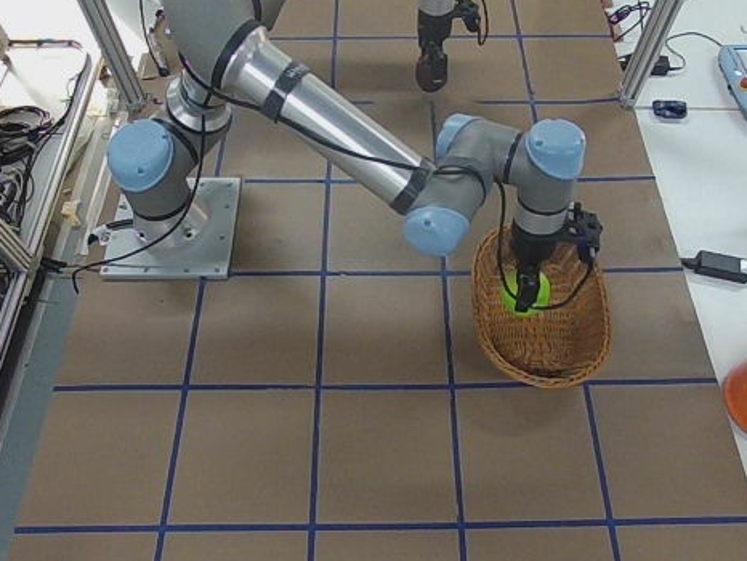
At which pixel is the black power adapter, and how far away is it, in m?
(712, 265), 1.254 m
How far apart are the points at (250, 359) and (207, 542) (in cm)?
31.7
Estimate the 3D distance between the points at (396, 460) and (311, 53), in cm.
105.6
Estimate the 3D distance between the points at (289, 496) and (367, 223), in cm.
57.0
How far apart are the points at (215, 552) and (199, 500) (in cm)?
8.7
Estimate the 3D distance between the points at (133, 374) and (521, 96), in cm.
107.2
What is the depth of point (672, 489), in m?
0.972
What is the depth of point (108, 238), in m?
1.219
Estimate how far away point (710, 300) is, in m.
1.233
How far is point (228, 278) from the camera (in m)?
1.182
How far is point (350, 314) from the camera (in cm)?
113.8
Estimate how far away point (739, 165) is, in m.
1.417
